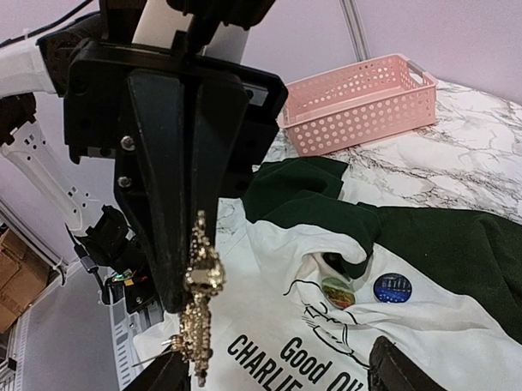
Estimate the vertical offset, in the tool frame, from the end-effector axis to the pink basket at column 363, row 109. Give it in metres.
0.041 metres up.
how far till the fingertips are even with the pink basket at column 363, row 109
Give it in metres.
0.418 metres.
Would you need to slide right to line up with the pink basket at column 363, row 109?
Yes.
